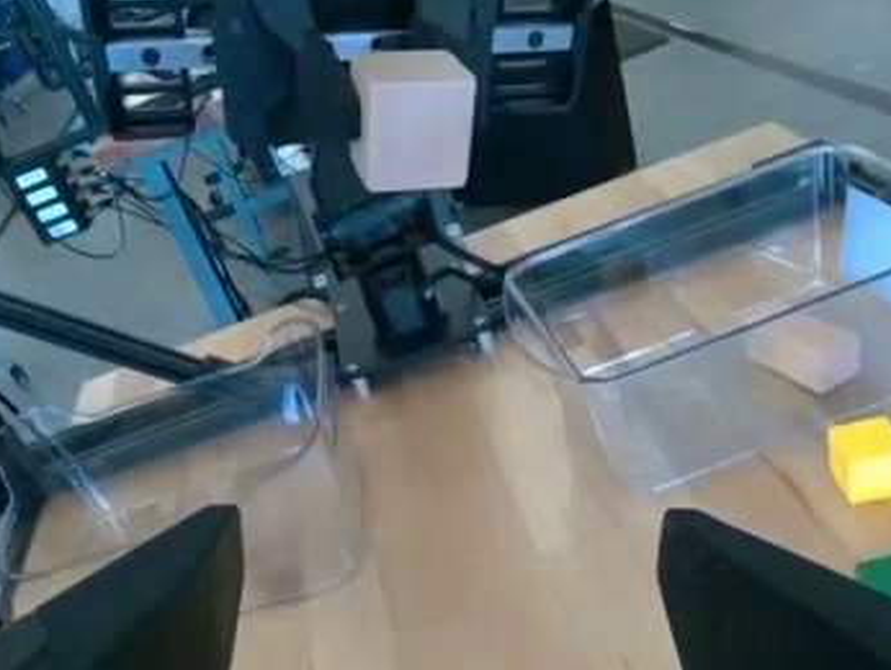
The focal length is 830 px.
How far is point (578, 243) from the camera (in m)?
0.644
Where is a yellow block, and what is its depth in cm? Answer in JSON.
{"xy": [871, 457], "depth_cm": 41.8}
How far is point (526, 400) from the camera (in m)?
0.593
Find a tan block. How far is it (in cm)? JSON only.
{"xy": [418, 91], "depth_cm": 26.8}
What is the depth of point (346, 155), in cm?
60.2
